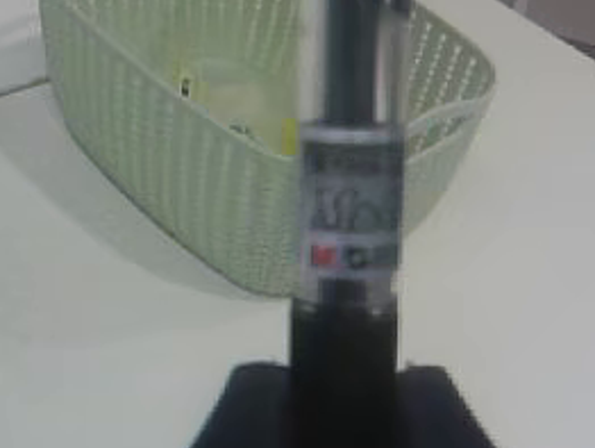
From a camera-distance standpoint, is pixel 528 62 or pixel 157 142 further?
pixel 528 62

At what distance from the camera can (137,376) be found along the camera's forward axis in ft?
1.524

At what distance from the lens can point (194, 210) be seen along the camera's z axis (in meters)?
0.490

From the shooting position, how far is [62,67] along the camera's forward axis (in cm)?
52.4

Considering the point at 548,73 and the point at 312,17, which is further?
the point at 548,73

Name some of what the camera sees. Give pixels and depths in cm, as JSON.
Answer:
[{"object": "pen", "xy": [355, 101], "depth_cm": 10.6}]

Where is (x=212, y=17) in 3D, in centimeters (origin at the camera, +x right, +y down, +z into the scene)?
(-4.8, -11.6, 62.2)

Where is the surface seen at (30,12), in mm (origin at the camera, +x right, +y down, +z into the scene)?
(-156, -123, 650)

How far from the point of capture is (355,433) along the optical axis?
111 mm

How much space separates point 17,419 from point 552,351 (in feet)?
0.781

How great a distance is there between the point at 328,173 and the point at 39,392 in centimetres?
36.6

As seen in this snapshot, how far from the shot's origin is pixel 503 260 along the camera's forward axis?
1.826 feet

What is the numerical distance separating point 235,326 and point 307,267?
387 millimetres

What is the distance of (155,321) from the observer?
48.8 cm

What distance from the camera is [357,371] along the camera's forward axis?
0.361ft

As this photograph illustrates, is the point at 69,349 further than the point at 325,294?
Yes

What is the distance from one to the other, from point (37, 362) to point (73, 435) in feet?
0.129

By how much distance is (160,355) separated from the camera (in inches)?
18.69
